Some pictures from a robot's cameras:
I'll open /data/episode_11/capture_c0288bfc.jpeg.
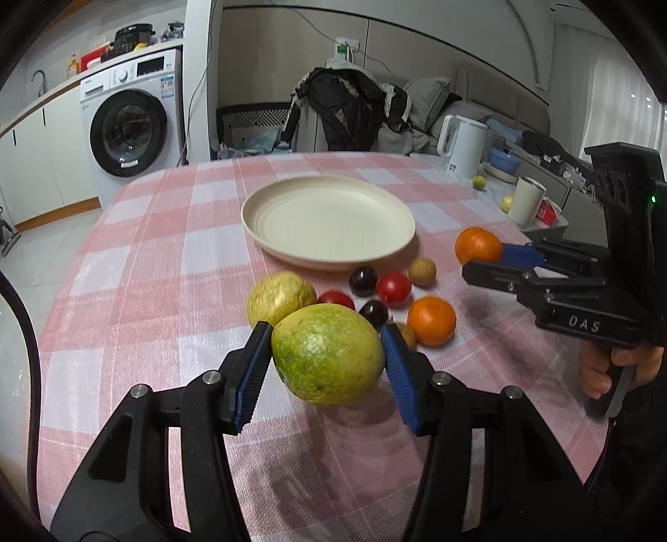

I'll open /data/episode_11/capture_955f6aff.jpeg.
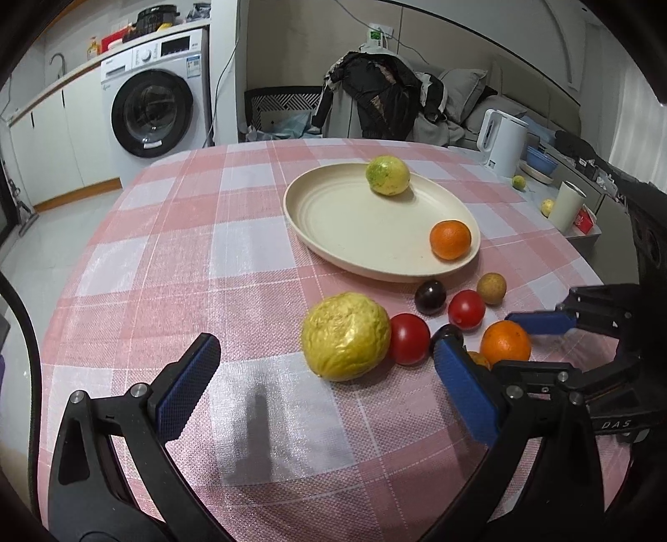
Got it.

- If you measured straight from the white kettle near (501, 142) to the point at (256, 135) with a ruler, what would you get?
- 134 cm
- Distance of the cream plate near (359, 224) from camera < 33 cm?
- Yep
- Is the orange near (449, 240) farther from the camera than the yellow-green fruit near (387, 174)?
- Nope
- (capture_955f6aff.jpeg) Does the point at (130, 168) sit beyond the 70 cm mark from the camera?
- Yep
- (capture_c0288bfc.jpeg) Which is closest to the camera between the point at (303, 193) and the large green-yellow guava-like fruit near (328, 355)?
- The large green-yellow guava-like fruit near (328, 355)
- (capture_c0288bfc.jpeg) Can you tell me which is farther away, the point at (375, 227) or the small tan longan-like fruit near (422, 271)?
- The point at (375, 227)
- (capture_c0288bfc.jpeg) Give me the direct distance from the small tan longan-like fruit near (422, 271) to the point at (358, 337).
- 15 cm
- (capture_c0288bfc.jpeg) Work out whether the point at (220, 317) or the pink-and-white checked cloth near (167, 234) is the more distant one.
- The pink-and-white checked cloth near (167, 234)
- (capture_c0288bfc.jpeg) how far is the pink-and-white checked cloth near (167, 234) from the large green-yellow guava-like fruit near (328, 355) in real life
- 28 cm
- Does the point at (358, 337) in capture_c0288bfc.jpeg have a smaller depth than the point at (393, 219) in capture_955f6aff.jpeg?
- Yep
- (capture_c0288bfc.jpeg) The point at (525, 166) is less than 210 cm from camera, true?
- Yep
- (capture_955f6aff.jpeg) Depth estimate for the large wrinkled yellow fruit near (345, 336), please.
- 13 cm
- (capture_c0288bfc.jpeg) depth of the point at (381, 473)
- 11 cm
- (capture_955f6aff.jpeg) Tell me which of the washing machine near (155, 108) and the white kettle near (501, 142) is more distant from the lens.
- The washing machine
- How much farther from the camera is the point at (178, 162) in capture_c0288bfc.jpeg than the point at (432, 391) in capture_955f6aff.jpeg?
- 109 cm
